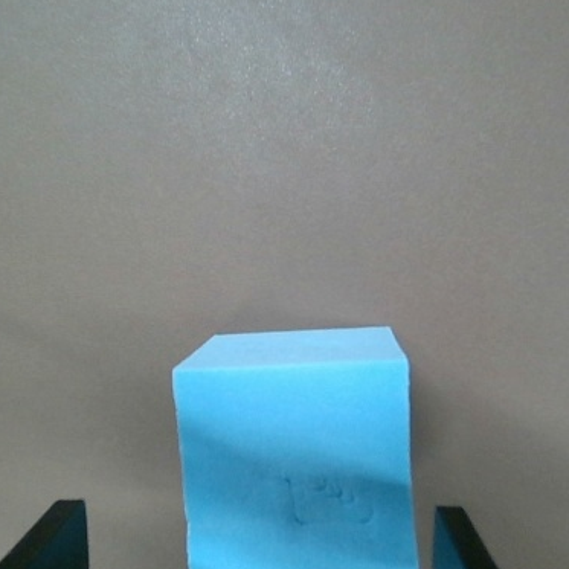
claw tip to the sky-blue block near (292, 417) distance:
3.6 centimeters
